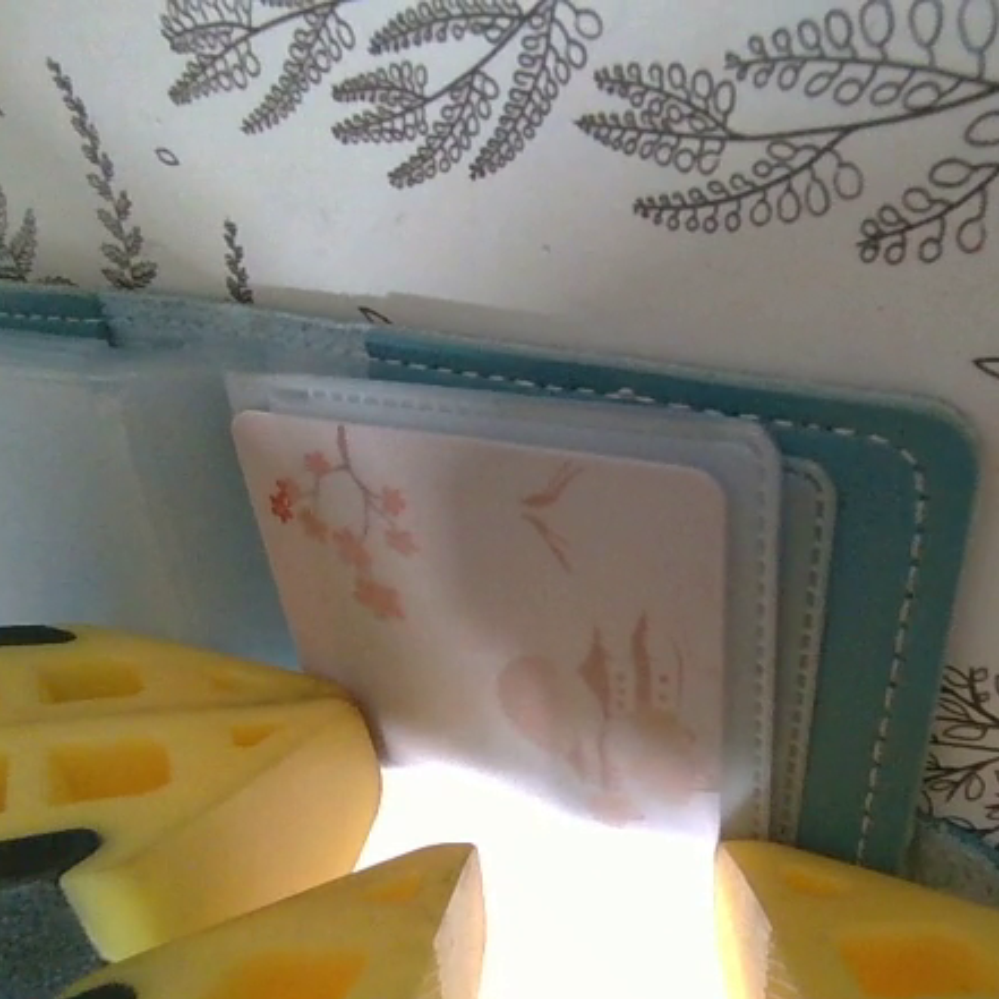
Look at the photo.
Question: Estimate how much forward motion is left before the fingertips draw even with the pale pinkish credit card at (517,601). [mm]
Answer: 8

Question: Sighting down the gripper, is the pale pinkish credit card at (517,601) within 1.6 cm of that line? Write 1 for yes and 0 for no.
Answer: 0

